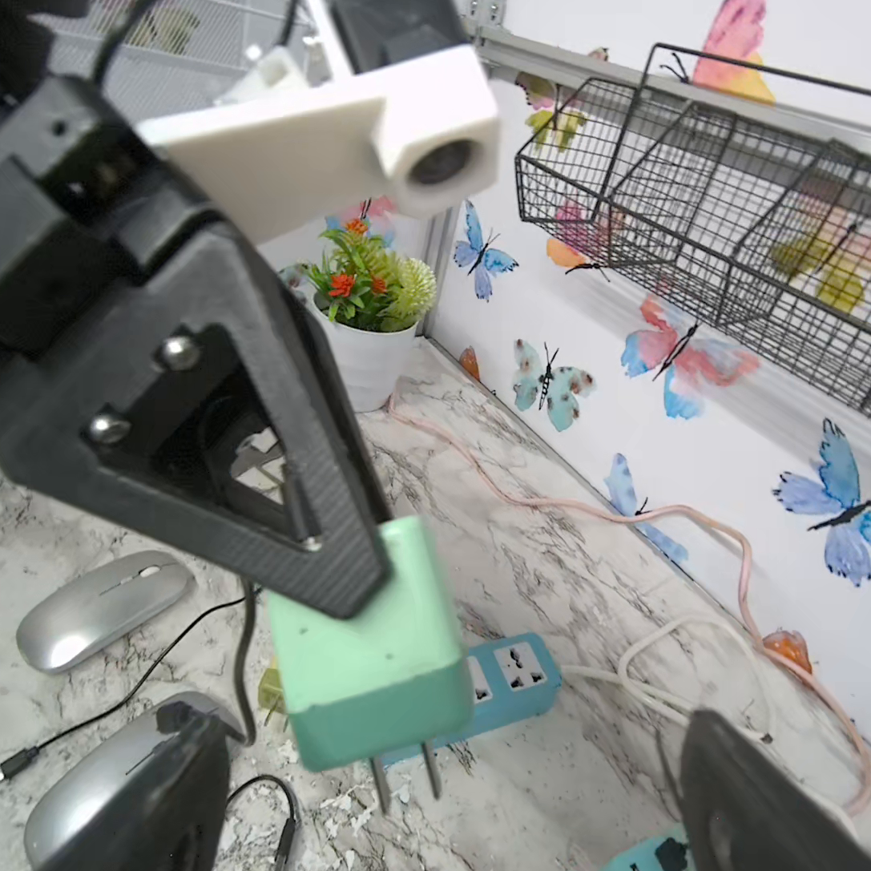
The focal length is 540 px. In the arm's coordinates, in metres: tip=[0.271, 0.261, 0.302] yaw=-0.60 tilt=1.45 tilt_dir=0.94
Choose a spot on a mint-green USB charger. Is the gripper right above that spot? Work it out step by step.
Mint-green USB charger: at (376, 655)
Spot straight below the gripper: below the image
Gap right in the image ≈ -0.014 m
Gap up in the image ≈ 0.020 m
Image right, in the arm's axes = (cos(yaw), sin(yaw)) = (cos(-0.60), sin(-0.60)) = (0.825, -0.565)
Image up, in the arm's axes = (-sin(yaw), cos(yaw)) = (0.565, 0.825)
Move = gap right × image right + gap up × image up = -0.014 × (0.825, -0.565) + 0.020 × (0.565, 0.825) = (0.000, 0.024) m
Target = tip + move = (0.271, 0.261) + (0.000, 0.024) = (0.271, 0.285) m
Distance to move = √(0.000² + 0.024²) = 0.024 m
Lined up (within 0.02 m)? 0.024 ≥ 0.02, so no
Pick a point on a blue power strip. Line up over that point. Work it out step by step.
Blue power strip: at (507, 680)
Spot straight below the gripper: below the image
Gap right in the image ≈ 0.111 m
Gap up in the image ≈ 0.194 m
Image right, in the arm's axes = (cos(yaw), sin(yaw)) = (cos(-0.60), sin(-0.60)) = (0.825, -0.565)
Image up, in the arm's axes = (-sin(yaw), cos(yaw)) = (0.565, 0.825)
Move = gap right × image right + gap up × image up = 0.111 × (0.825, -0.565) + 0.194 × (0.565, 0.825) = (0.201, 0.097) m
Target = tip + move = (0.271, 0.261) + (0.201, 0.097) = (0.472, 0.358) m
Distance to move = √(0.201² + 0.097²) = 0.223 m
Lined up to begin with (within 0.02 m)? 0.223 ≥ 0.02, so no
